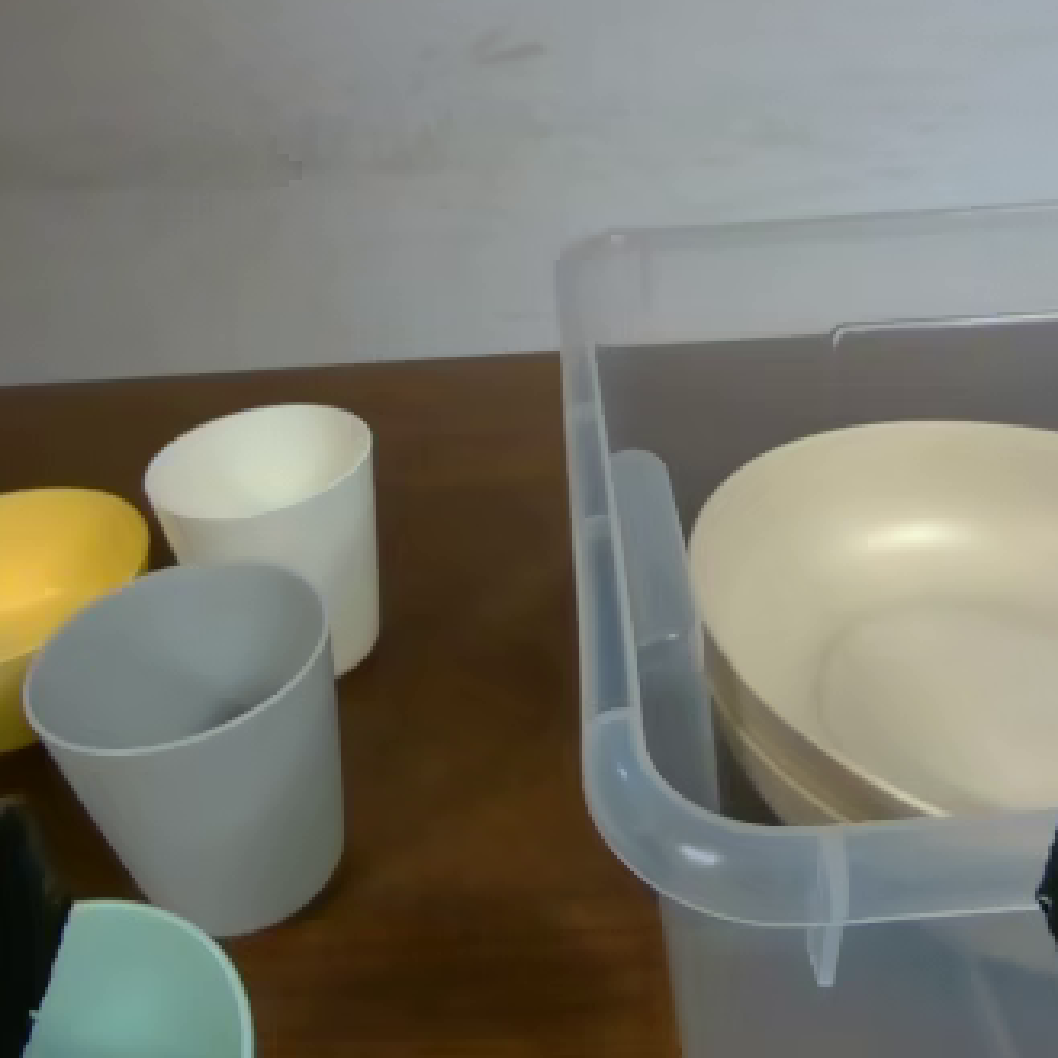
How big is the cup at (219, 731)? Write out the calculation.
True size ≈ 9.9 cm
Edges: (130, 588), (317, 888)
Size in pixels = √((317 - 130)² + (888 - 588)²) = 354 px
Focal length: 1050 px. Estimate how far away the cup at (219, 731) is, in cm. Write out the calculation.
Depth = focal length · true size / size in pixels = 1050 · 9.9 / 354 = 29.4 cm
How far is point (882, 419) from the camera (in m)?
0.401
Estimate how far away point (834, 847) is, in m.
0.153
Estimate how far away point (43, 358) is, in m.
0.651
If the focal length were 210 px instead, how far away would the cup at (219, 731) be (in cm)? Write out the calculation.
Depth = focal length · true size / size in pixels = 210 · 9.9 / 354 = 5.9 cm
